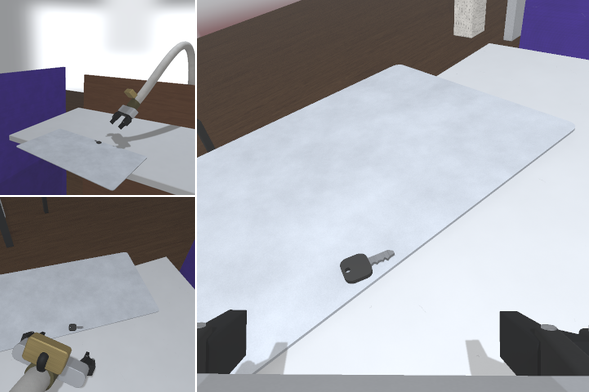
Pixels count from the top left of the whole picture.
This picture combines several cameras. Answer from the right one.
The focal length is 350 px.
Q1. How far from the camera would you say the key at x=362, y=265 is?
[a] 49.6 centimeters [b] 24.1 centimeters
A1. b

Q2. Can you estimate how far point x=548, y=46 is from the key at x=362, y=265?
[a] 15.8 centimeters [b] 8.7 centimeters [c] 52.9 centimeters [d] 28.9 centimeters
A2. c

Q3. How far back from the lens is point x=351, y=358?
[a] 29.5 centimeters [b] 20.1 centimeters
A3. b

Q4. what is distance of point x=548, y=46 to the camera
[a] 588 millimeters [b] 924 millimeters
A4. a

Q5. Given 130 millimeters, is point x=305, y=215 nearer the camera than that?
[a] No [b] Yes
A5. a

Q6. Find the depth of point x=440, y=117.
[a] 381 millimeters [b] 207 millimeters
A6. a

